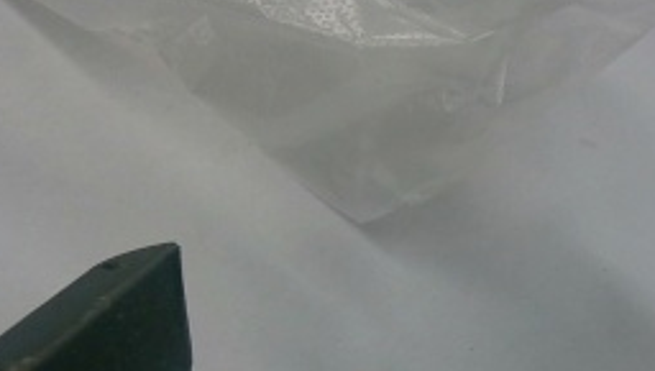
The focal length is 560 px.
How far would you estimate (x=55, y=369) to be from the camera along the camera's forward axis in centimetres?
6.5

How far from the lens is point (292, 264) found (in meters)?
0.170

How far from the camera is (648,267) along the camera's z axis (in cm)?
15.8

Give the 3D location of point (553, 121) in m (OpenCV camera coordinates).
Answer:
(0.081, -0.023, 0.192)

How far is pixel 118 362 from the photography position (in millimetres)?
75

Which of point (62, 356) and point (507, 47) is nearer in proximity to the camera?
point (62, 356)

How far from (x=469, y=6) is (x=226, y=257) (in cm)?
13.5

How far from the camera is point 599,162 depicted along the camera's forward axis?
181 mm

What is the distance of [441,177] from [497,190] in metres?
0.019

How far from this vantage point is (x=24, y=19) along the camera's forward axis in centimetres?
24.3

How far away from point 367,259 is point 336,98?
0.064 metres

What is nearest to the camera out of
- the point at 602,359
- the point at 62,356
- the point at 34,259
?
the point at 62,356

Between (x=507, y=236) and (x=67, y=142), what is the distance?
0.152 meters

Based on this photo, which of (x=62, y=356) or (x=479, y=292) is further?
(x=479, y=292)

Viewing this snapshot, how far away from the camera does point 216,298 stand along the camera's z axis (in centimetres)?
16.7

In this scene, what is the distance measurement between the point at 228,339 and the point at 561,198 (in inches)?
4.43

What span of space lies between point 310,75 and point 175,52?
54 millimetres

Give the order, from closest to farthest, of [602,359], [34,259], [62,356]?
[62,356]
[602,359]
[34,259]

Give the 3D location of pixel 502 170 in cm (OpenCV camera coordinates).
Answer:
(5.9, -0.5, 18.2)

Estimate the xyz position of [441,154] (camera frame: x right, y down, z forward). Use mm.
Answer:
(39, -10, 187)

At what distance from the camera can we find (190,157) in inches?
7.75

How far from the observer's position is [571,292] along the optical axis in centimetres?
15.6
